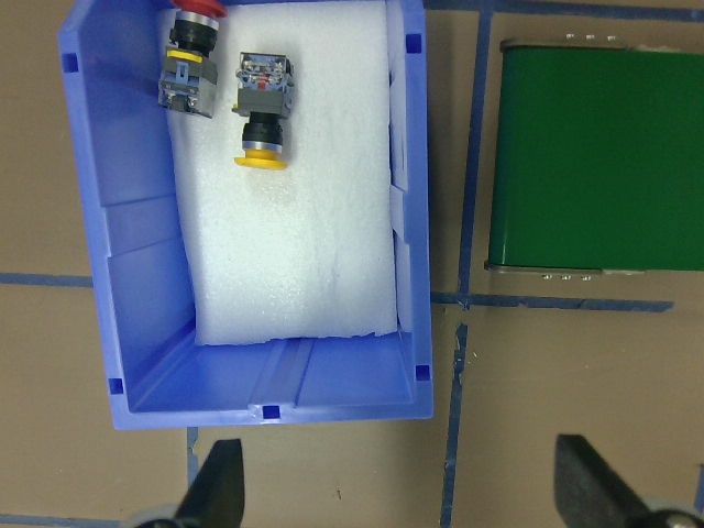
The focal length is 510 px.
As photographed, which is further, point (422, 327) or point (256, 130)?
point (256, 130)

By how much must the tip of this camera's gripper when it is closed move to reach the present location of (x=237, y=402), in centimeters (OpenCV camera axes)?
(-8.8, 3.0, 16.7)

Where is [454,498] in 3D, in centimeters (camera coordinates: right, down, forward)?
(9.4, 22.0, 48.2)

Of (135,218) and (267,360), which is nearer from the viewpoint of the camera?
(135,218)

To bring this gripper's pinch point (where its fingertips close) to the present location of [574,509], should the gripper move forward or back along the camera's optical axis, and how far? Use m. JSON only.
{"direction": "back", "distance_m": 0.029}

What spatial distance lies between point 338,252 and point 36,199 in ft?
0.857

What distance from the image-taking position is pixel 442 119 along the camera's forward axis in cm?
41.8

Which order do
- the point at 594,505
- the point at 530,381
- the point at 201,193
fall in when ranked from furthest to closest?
the point at 530,381 > the point at 201,193 > the point at 594,505

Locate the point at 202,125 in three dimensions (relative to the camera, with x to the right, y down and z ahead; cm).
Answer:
(-11.8, -10.8, 39.5)

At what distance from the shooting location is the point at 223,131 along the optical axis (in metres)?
0.396

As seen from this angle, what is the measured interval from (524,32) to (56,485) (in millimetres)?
580

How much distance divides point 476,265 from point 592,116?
0.487ft

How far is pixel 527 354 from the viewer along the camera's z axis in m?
0.455

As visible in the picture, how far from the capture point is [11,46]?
409 millimetres

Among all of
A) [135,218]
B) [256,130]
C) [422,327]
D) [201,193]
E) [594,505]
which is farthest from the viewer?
[201,193]

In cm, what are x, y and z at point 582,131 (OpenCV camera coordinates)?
(15.7, -9.3, 35.1)

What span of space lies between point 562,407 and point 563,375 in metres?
0.031

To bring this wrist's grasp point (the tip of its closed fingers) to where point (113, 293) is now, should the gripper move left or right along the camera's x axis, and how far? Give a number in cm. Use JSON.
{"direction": "left", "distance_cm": 15.8}

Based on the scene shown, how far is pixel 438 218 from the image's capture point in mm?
432

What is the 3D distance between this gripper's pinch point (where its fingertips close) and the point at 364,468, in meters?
0.343

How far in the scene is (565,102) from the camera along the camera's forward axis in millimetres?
348

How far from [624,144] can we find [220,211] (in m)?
0.300

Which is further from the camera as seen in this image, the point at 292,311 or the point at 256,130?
the point at 292,311

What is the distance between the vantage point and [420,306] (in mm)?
303

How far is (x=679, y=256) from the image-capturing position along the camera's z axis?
14.36 inches

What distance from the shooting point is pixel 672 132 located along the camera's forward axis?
0.351 metres

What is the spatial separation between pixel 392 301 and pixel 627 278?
0.209 meters
